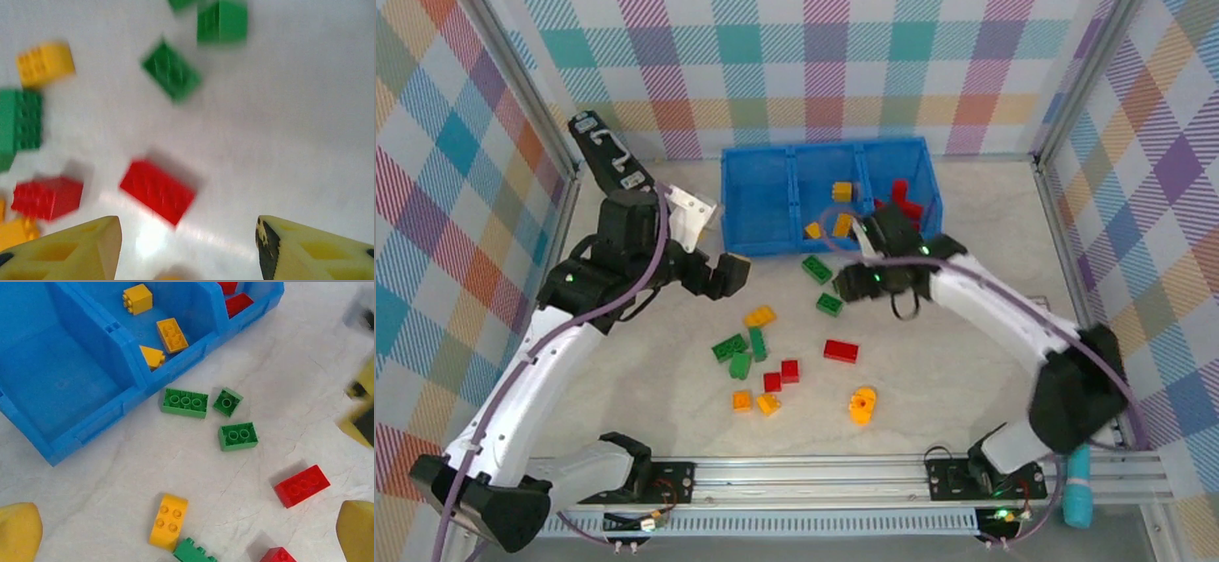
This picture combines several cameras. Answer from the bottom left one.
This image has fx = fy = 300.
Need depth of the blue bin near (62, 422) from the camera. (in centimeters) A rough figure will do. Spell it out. forty-one centimetres
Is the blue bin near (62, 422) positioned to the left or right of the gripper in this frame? left
